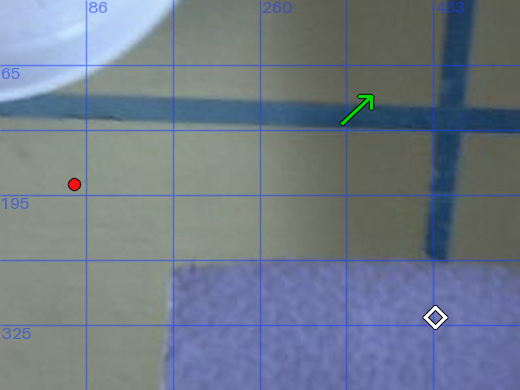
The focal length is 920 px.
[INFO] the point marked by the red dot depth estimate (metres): 0.36
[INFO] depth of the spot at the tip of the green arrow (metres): 0.33
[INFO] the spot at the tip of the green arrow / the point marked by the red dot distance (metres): 0.12
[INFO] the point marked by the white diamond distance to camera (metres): 0.14
